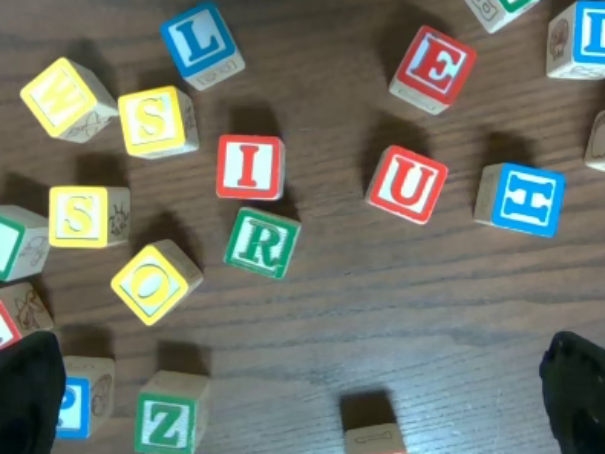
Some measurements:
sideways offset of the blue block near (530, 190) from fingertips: right by 4 inches
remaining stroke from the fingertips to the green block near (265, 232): 5 inches
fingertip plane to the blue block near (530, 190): 5 inches
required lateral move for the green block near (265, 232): left
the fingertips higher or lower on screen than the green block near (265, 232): lower
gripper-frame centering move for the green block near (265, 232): left by 1 inch; down by 2 inches
